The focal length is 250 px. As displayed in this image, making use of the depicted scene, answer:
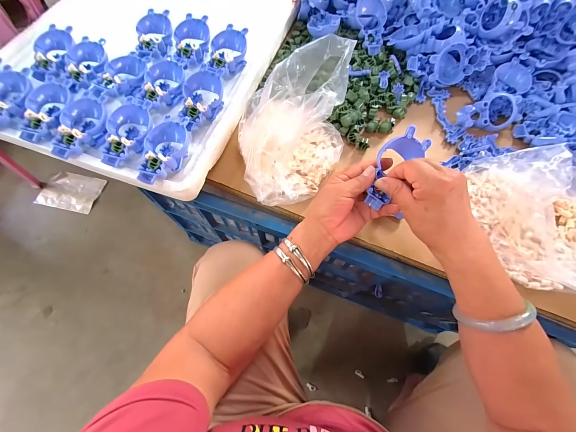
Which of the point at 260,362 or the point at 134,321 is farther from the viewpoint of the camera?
the point at 134,321

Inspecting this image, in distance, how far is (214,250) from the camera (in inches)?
15.00

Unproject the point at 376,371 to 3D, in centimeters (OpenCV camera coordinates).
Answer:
(23.6, 41.4, 67.3)

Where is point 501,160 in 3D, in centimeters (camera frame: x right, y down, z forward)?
(30.4, -7.9, 36.1)

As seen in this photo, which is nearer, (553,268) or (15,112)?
(553,268)

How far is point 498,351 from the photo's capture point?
24.8 cm

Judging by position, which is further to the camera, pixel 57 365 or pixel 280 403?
pixel 57 365

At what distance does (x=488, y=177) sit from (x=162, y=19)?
0.595 metres

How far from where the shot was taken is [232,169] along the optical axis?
0.403 metres

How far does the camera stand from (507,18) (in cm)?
41.1

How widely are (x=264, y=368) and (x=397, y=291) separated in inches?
11.82

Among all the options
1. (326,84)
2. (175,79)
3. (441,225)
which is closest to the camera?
(441,225)

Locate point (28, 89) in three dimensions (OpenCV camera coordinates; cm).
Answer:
(-38.7, -18.8, 37.8)

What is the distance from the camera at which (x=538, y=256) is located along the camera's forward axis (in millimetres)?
333

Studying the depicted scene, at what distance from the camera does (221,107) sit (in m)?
0.403

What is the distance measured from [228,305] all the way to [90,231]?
30.52 inches

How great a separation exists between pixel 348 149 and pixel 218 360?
1.156ft

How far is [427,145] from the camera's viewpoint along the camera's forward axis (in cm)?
31.2

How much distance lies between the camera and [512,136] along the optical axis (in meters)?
0.424

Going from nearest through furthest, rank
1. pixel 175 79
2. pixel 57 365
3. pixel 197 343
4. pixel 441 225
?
pixel 441 225
pixel 197 343
pixel 175 79
pixel 57 365

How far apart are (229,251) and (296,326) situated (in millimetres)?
459

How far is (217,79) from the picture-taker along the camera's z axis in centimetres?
38.2

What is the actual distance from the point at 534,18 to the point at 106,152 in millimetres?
704
